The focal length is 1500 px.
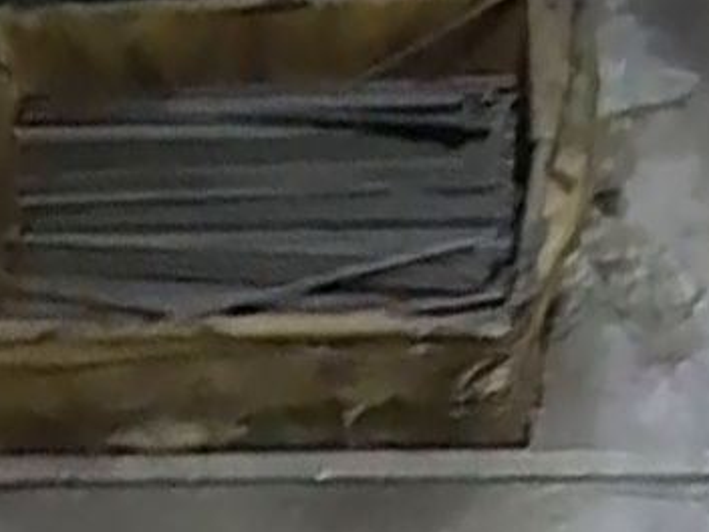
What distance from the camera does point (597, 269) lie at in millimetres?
548

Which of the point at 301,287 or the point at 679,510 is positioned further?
the point at 301,287

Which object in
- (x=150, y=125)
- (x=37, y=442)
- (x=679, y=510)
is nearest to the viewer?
(x=679, y=510)

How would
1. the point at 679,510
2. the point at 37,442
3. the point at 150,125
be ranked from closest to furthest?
the point at 679,510, the point at 37,442, the point at 150,125

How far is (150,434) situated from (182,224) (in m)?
0.089

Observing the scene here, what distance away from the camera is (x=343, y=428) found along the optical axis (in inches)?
20.43

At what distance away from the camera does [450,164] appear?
56.0 cm

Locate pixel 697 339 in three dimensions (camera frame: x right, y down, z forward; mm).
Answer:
(124, 27, 535)

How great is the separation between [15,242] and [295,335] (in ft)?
0.584

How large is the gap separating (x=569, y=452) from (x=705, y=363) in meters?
0.064

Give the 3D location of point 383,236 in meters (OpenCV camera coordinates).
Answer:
(0.011, -0.011, 0.558)

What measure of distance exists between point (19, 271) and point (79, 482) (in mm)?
100

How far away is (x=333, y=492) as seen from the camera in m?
0.514

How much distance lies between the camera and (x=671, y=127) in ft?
1.964

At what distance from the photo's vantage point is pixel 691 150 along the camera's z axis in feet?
1.936

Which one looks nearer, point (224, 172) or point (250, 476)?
point (250, 476)

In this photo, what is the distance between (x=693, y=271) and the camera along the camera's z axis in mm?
547

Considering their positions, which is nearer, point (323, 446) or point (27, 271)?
point (323, 446)

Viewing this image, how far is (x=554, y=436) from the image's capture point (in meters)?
0.511

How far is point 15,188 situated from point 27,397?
11.8 centimetres

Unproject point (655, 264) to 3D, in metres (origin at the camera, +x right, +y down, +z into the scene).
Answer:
(0.110, 0.000, 0.539)

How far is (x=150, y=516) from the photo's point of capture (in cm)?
51.9

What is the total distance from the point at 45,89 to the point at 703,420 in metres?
0.302
